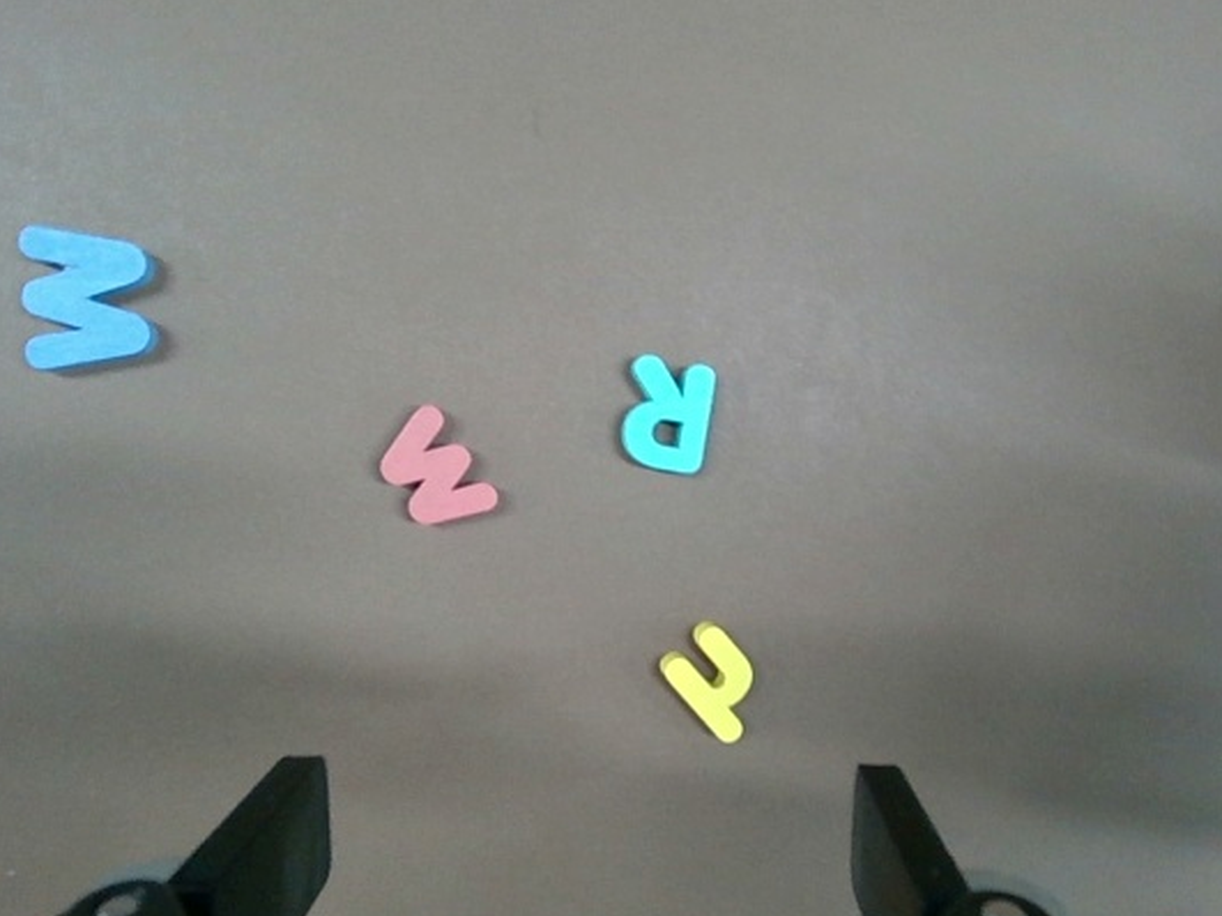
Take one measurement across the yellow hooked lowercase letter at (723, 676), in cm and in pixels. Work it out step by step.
Actual size ≈ 2.4 cm
Edges: (689, 707), (746, 657)
Apparent size = √((746 − 689)² + (707 − 657)²) = 76 px
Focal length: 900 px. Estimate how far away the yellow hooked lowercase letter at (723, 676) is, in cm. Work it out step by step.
Distance = focal length × actual size / apparent size = 900 × 2.4 / 76 = 28.4 cm
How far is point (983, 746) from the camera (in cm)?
30.6
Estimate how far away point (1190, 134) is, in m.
0.312
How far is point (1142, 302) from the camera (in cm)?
31.1
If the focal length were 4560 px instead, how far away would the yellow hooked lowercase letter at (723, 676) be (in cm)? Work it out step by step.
Distance = focal length × actual size / apparent size = 4560 × 2.4 / 76 = 144.0 cm
